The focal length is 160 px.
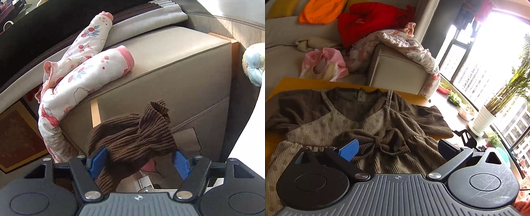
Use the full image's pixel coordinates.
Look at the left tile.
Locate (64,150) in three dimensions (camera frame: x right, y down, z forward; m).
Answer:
(-0.194, 0.118, 0.403)

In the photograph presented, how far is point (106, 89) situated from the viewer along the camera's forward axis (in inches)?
13.57

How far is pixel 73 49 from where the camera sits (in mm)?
461

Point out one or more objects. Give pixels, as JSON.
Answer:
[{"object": "ribbed sleeve cuff", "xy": [136, 136]}]

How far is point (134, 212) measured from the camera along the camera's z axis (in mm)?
47

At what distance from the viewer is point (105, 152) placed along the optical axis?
118 mm

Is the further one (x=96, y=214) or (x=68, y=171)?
(x=68, y=171)

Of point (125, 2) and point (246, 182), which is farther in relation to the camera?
point (125, 2)

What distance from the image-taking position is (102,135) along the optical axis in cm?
13.8

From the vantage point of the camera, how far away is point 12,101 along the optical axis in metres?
0.632

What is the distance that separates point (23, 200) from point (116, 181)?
0.284 feet

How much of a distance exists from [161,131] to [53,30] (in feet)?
2.519

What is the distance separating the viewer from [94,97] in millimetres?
349

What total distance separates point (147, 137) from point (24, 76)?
2.443 feet

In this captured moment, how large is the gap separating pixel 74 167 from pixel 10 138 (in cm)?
170.3

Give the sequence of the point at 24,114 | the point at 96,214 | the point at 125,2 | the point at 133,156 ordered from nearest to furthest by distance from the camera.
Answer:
the point at 96,214
the point at 133,156
the point at 125,2
the point at 24,114

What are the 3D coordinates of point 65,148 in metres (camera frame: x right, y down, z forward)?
(-0.190, 0.114, 0.402)

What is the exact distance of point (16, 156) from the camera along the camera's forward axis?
135.5 cm
